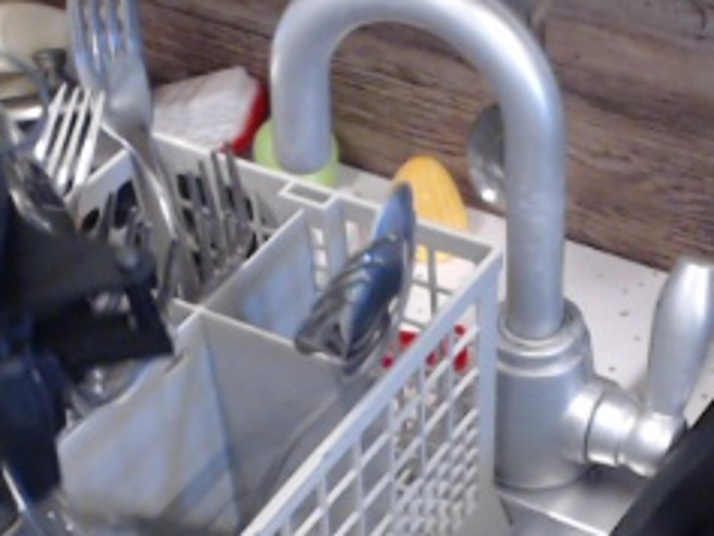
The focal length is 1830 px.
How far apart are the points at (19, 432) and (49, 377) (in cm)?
1.6
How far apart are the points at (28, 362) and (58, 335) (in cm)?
1.2
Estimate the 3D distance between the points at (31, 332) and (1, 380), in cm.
1.4
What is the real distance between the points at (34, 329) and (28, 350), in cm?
0.7
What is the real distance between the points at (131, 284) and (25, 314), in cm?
3.0
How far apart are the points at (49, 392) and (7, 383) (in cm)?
1.2
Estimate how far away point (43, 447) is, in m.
0.463
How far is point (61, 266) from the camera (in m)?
0.438
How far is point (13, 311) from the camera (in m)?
0.433
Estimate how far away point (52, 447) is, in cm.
46.4
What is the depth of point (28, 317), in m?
0.443
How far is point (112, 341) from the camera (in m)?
0.450
